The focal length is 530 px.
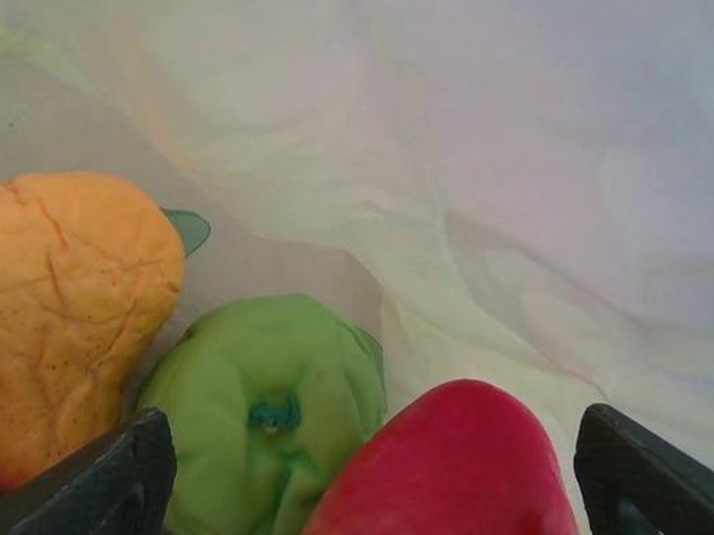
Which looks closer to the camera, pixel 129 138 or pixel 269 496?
pixel 269 496

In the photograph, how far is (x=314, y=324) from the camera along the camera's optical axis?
0.455 feet

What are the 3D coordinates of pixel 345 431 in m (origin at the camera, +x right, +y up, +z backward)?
(-0.003, -0.041, -0.132)

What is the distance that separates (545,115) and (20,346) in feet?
1.00

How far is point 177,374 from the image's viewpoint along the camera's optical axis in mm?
123

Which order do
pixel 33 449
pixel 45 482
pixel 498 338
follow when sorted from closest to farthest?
1. pixel 45 482
2. pixel 33 449
3. pixel 498 338

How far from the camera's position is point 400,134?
0.868 feet

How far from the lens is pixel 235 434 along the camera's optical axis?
0.12 metres

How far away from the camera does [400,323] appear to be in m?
0.22

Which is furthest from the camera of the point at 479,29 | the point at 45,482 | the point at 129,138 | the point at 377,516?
the point at 479,29

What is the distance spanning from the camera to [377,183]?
0.807 ft

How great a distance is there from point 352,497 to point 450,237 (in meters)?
0.18

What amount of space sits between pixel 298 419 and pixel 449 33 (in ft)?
0.87

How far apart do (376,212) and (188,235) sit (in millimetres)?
85

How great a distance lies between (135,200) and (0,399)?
5.3 cm

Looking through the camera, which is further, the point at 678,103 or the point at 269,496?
the point at 678,103

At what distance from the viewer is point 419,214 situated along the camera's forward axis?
25.2cm

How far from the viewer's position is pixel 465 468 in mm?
95

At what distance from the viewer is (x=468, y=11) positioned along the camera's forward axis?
12.61 inches

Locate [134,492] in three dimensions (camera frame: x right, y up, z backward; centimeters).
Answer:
(-3.6, -3.6, -8.6)

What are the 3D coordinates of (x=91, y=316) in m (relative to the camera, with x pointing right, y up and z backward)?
(-0.060, -0.011, -0.119)

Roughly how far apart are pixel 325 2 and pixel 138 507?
0.840 ft
